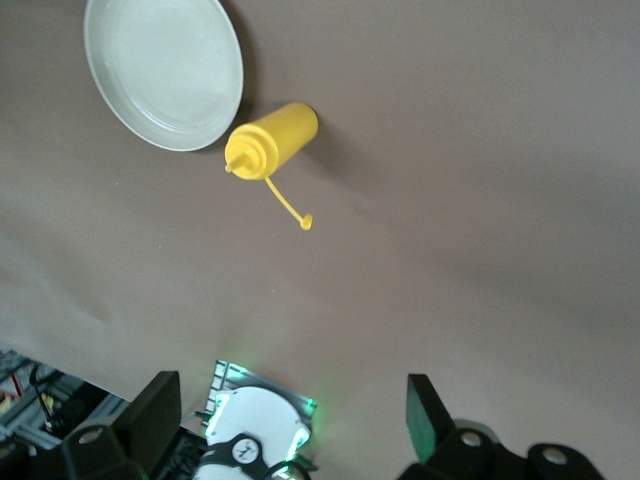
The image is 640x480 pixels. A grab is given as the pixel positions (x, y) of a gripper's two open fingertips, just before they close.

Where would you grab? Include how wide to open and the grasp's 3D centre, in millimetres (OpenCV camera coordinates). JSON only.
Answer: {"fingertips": [[239, 112], [281, 181]], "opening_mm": 68, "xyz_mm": [-54, -82, 340]}

